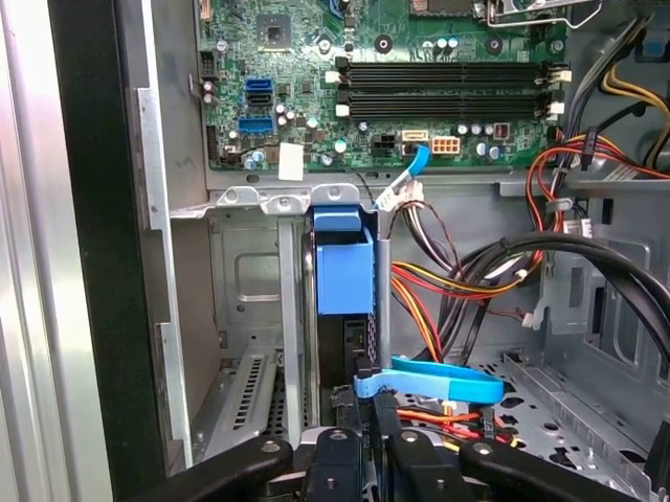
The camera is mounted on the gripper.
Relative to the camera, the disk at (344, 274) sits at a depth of 0.155 m.
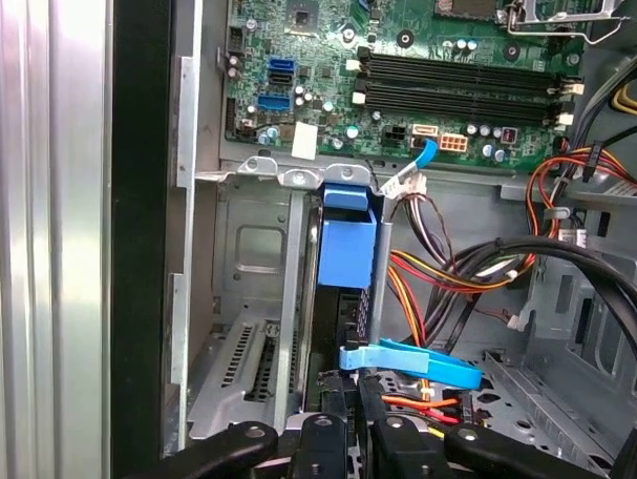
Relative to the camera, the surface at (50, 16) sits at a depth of 0.298 m.
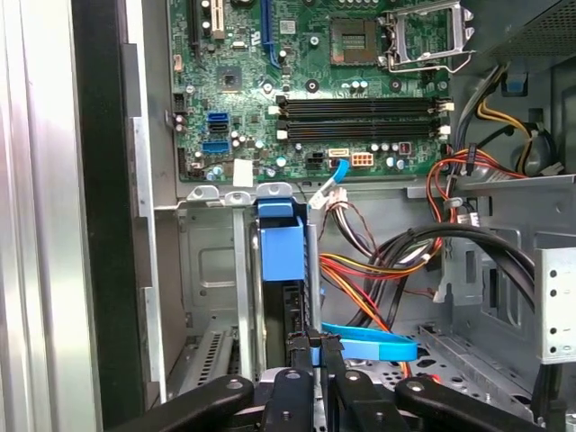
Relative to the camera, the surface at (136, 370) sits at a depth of 0.158 m.
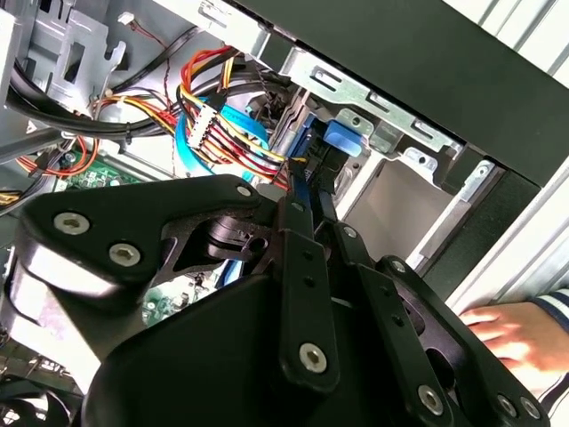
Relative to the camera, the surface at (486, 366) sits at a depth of 0.089 m.
